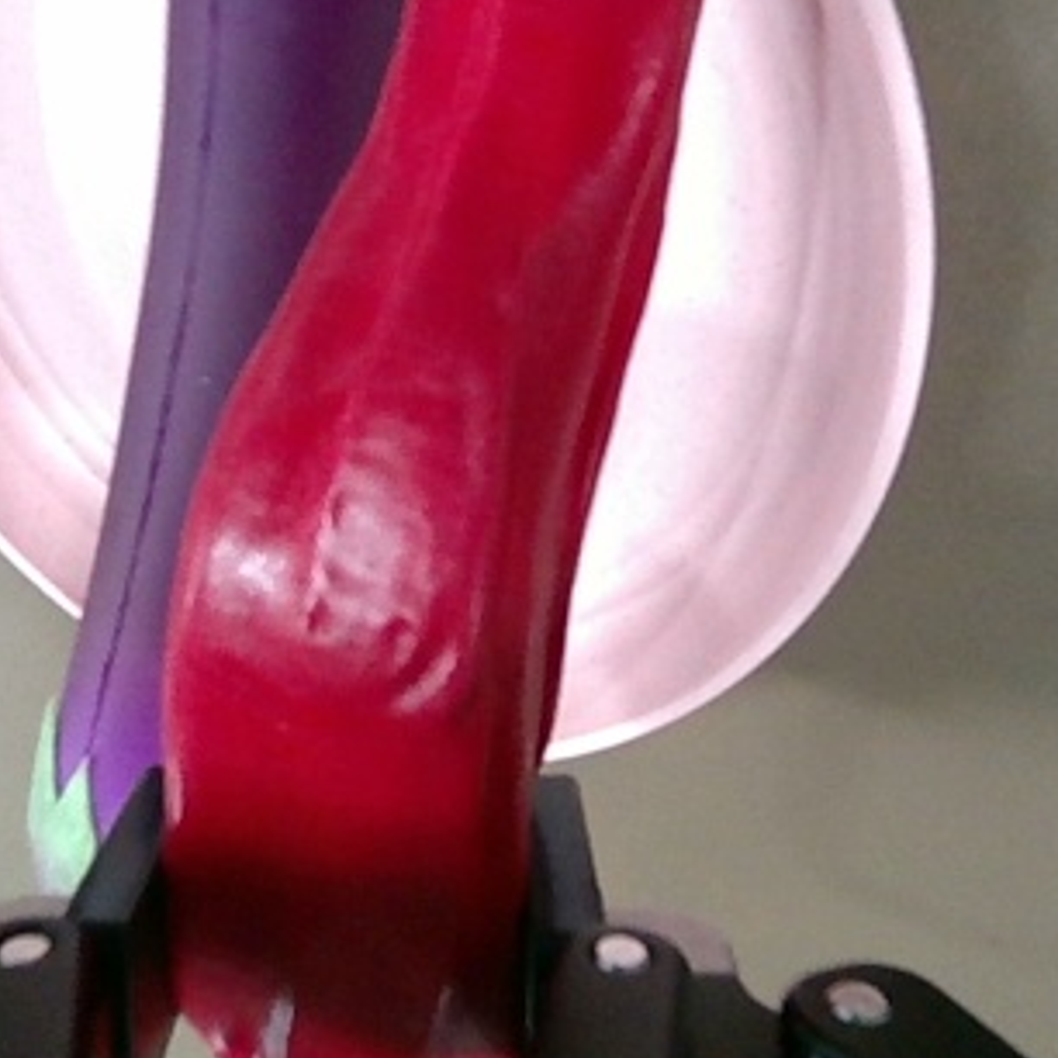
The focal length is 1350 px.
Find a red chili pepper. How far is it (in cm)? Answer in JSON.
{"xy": [409, 444], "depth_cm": 11.4}
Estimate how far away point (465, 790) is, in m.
0.117
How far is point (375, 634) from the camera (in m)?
0.114
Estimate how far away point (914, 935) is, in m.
0.240
